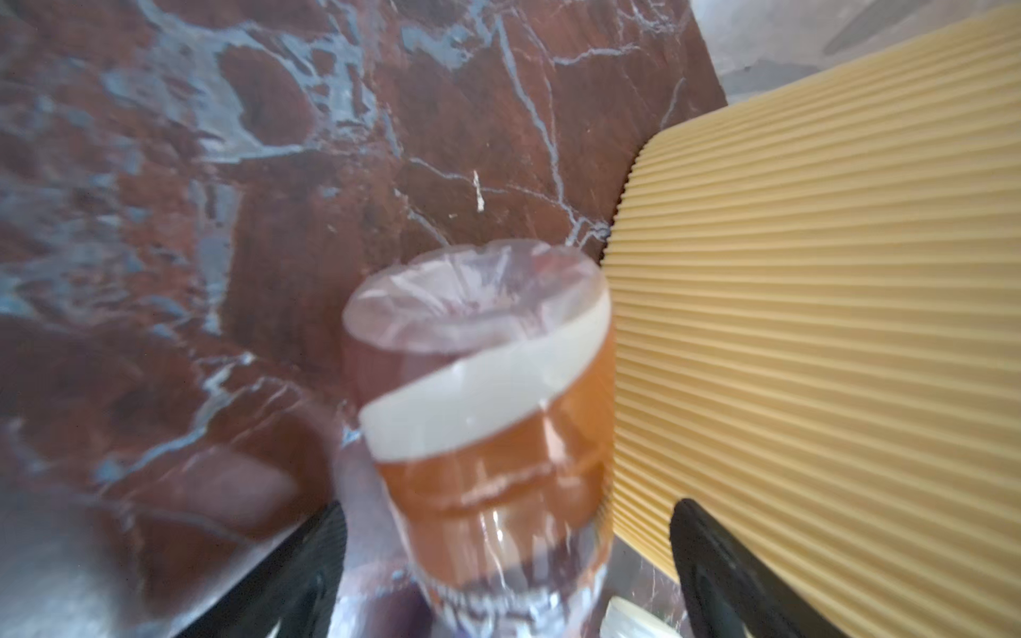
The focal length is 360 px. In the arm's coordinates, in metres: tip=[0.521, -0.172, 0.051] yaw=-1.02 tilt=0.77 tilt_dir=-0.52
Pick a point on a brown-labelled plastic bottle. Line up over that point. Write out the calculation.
Brown-labelled plastic bottle: at (485, 420)
Spot straight below the gripper: (505, 524)
Offset right in the image: about -0.023 m
Offset up in the image: about 0.040 m
Image right, in the arm's axes = (cos(yaw), sin(yaw)) = (cos(-1.02), sin(-1.02)) = (0.523, -0.852)
Image up, in the arm's axes = (-sin(yaw), cos(yaw)) = (0.852, 0.523)
Move = offset right * image right + offset up * image up = -0.023 * (0.523, -0.852) + 0.040 * (0.852, 0.523) = (0.022, 0.041) m
Target = tip + move = (0.521, -0.172) + (0.022, 0.041) = (0.543, -0.131) m
Length of the move = sqrt(0.022^2 + 0.041^2) = 0.047 m
Lined up to begin with (within 0.02 m)? 0.047 >= 0.02, so no
